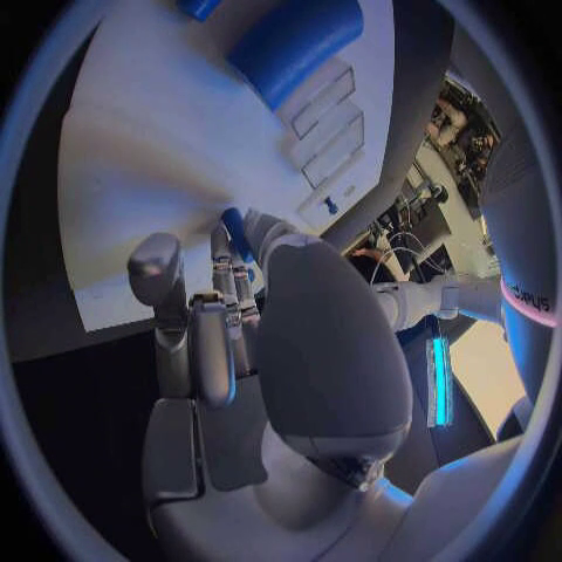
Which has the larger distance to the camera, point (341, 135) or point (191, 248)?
point (191, 248)
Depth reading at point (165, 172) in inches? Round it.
3 inches
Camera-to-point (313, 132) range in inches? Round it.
4 inches
